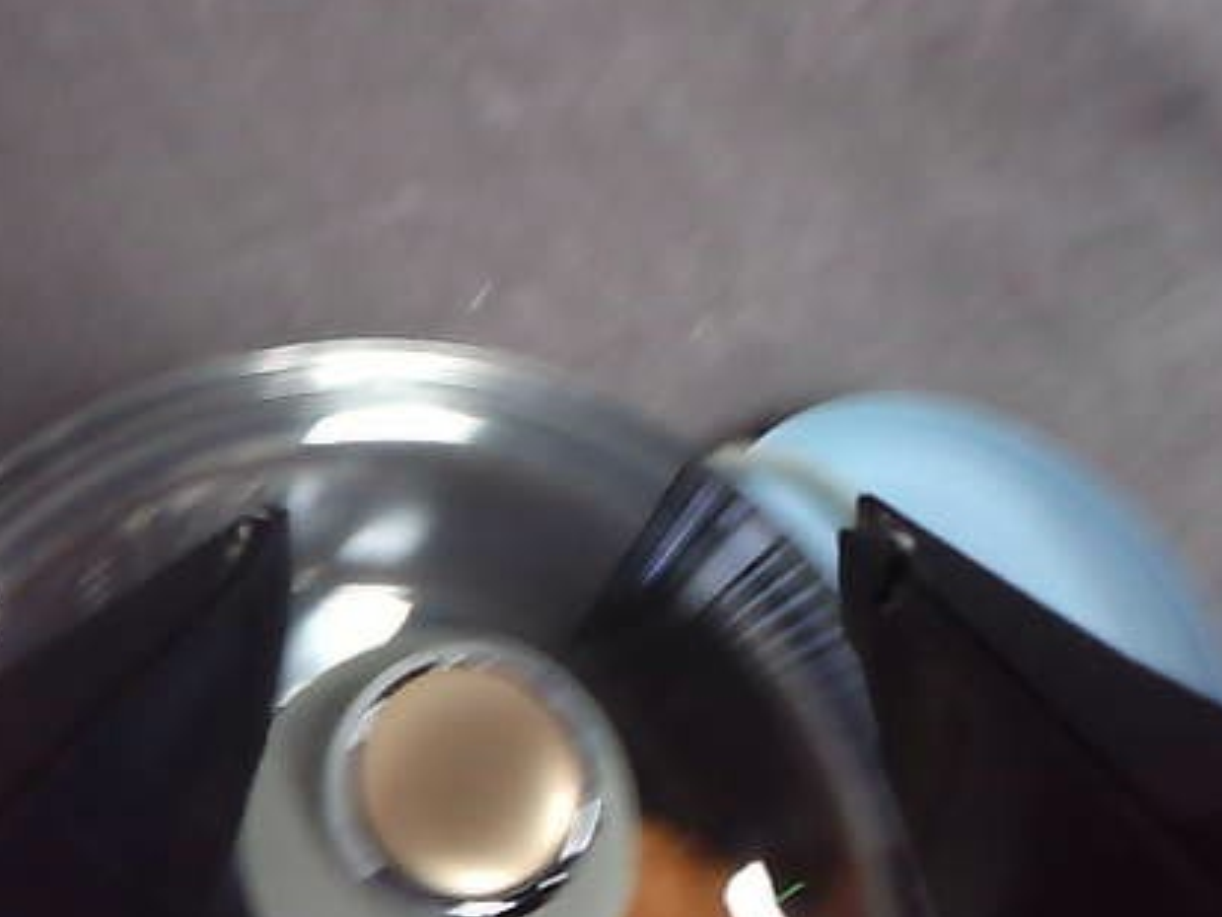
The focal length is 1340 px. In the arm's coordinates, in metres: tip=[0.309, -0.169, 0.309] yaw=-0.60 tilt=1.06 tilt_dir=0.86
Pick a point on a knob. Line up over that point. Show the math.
Knob: at (463, 788)
Spot straight below the gripper: (431, 866)
Error right in the image ≈ 0.005 m
Error up in the image ≈ 0.013 m
Image right, in the arm's axes = (cos(yaw), sin(yaw)) = (cos(-0.60), sin(-0.60)) = (0.825, -0.565)
Image up, in the arm's axes = (-sin(yaw), cos(yaw)) = (0.565, 0.825)
Move = error right × image right + error up × image up = 0.005 × (0.825, -0.565) + 0.013 × (0.565, 0.825) = (0.011, 0.008) m
Target = tip + move = (0.309, -0.169) + (0.011, 0.008) = (0.320, -0.161) m
Length of the move = √(0.011² + 0.008²) = 0.014 m
Already lined up (within 0.02 m)? 0.014 < 0.02, so yes
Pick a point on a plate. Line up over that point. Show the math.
Plate: at (992, 522)
Spot straight below the gripper: (431, 866)
Error right in the image ≈ 0.227 m
Error up in the image ≈ 0.191 m
Image right, in the arm's axes = (cos(yaw), sin(yaw)) = (cos(-0.60), sin(-0.60)) = (0.825, -0.565)
Image up, in the arm's axes = (-sin(yaw), cos(yaw)) = (0.565, 0.825)
Move = error right × image right + error up × image up = 0.227 × (0.825, -0.565) + 0.191 × (0.565, 0.825) = (0.295, 0.029) m
Target = tip + move = (0.309, -0.169) + (0.295, 0.029) = (0.604, -0.140) m
Length of the move = √(0.295² + 0.029²) = 0.296 m
Already lined up (within 0.02 m)? 0.296 ≥ 0.02, so no
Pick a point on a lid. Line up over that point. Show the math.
Lid: at (315, 483)
Spot straight below the gripper: (431, 866)
Error right in the image ≈ -0.028 m
Error up in the image ≈ 0.119 m
Image right, in the arm's axes = (cos(yaw), sin(yaw)) = (cos(-0.60), sin(-0.60)) = (0.825, -0.565)
Image up, in the arm's axes = (-sin(yaw), cos(yaw)) = (0.565, 0.825)
Move = error right × image right + error up × image up = -0.028 × (0.825, -0.565) + 0.119 × (0.565, 0.825) = (0.044, 0.114) m
Target = tip + move = (0.309, -0.169) + (0.044, 0.114) = (0.353, -0.055) m
Length of the move = √(0.044² + 0.114²) = 0.122 m
Already lined up (within 0.02 m)? 0.122 ≥ 0.02, so no
